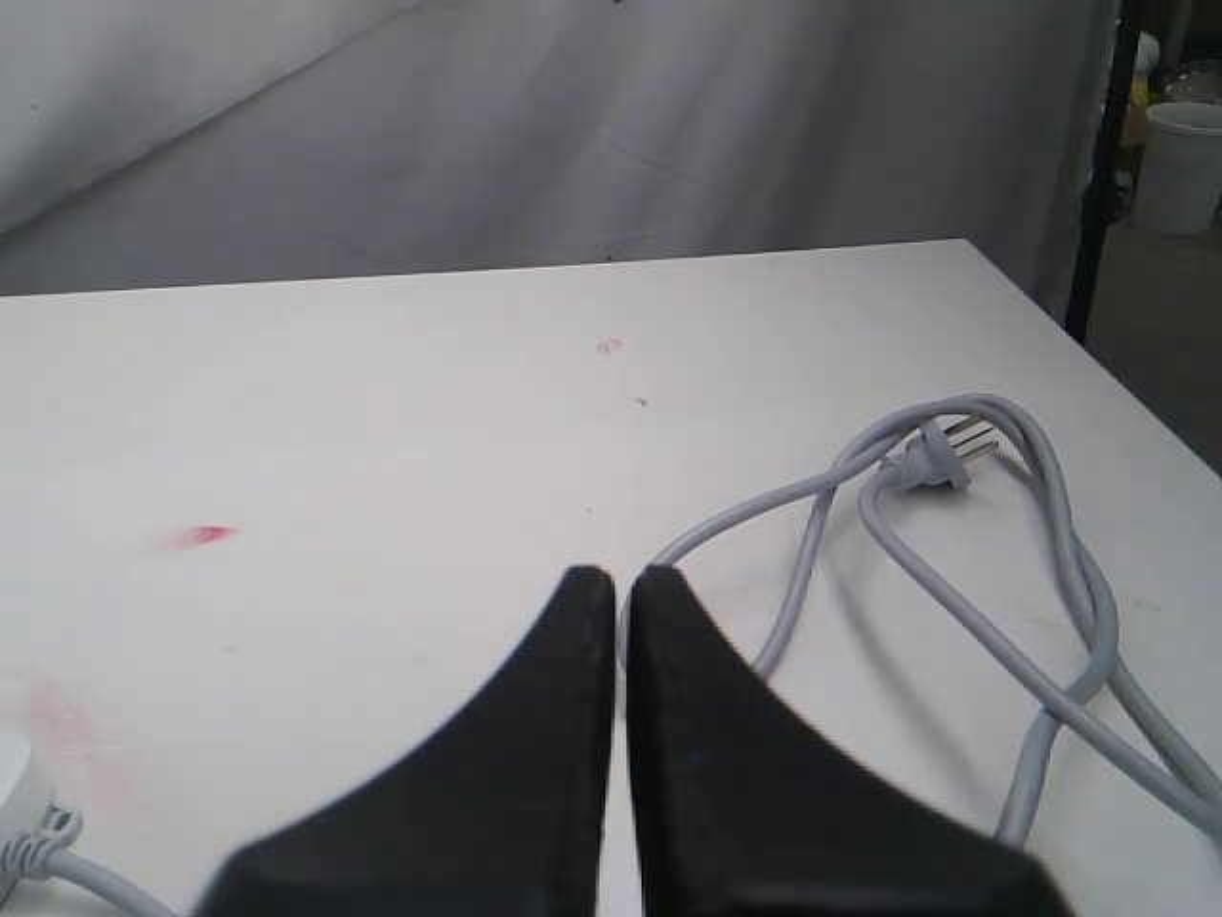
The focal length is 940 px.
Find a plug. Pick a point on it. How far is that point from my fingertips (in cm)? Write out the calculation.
Where the fingertips would meet: pixel (622, 680), depth ≈ 12.0 cm
Plug: pixel (936, 457), depth ≈ 41.8 cm
Forward = object depth − fingertip depth = 41.8 − 12.0 = 29.8 cm
Right of the fingertips ≈ 14.3 cm
Down from the fingertips ≈ -1.5 cm
Straight-line distance = √(forward² + right² + down²) = √(29.8² + 14.3² + (-1.5)²) = 33.1 cm
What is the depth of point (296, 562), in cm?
41.5
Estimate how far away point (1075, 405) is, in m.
0.50
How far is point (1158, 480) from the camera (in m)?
0.44
